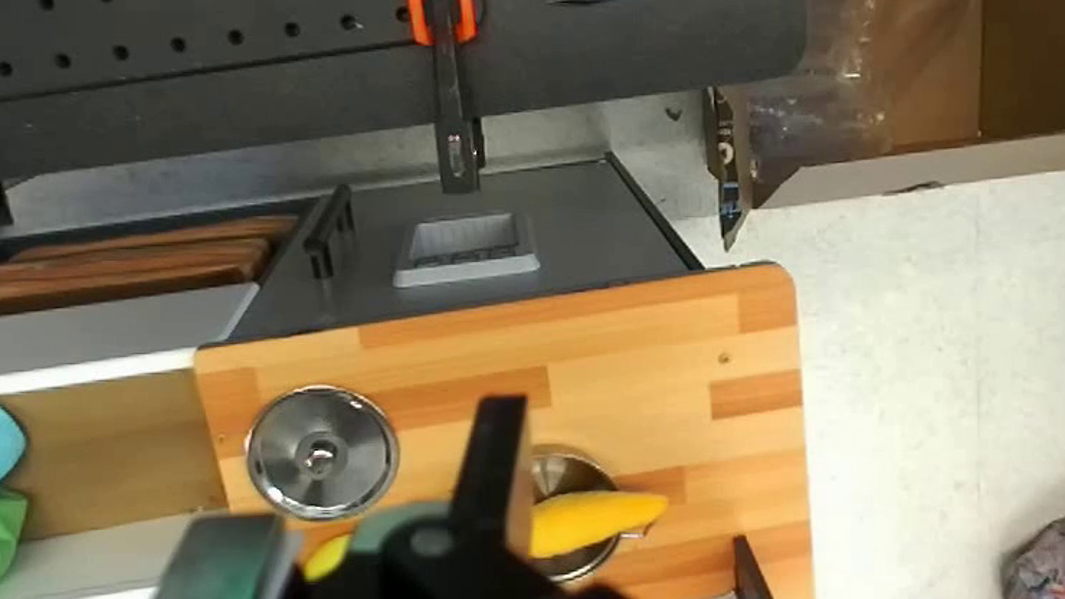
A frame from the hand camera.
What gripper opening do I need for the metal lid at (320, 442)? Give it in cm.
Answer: About 9.7 cm
